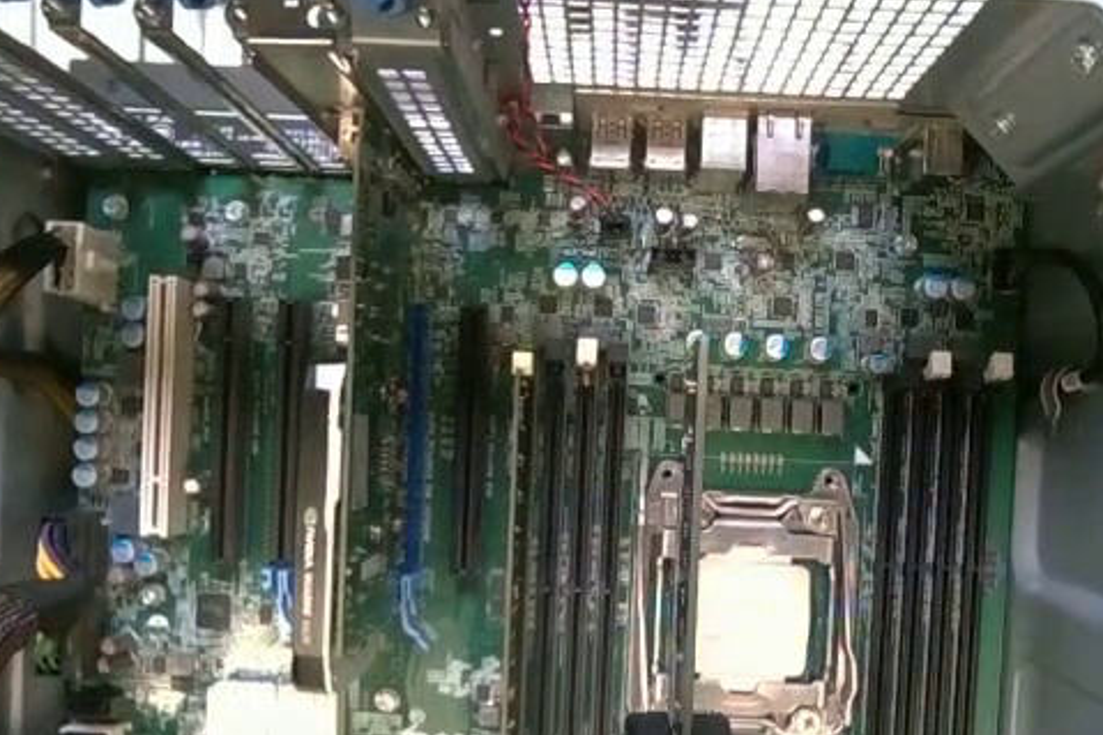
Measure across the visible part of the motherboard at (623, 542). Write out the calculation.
Physical span ≈ 30.4 cm
Edge pixels: (111, 554), (1006, 534)
Apparent span = √((1006 − 111)² + (554 − 534)²) = 895 px
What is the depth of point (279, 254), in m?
0.309
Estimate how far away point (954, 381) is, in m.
0.297
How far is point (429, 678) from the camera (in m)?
0.312
